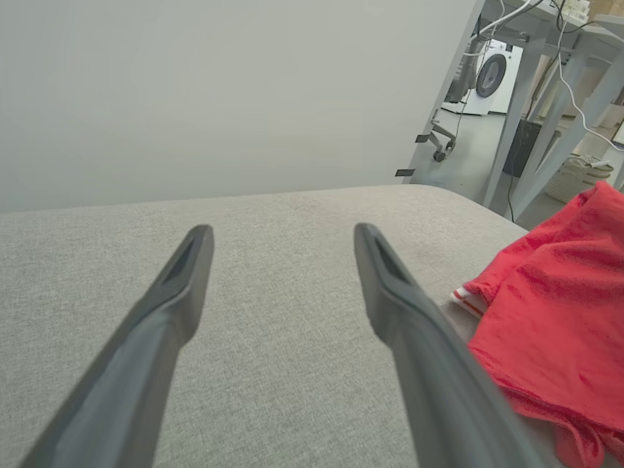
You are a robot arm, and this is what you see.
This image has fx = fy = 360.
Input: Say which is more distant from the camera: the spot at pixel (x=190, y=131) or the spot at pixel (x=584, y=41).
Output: The spot at pixel (x=584, y=41)
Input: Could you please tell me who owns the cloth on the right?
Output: The photo can't show that.
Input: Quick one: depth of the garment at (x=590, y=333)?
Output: 31.0 centimeters
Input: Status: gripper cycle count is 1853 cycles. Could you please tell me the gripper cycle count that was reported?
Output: 1853 cycles.
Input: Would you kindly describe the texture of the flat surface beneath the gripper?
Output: It has a fine, speckled, fabric-like texture in light grey.
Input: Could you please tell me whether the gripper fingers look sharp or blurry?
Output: The gripper fingers look somewhat blurry.
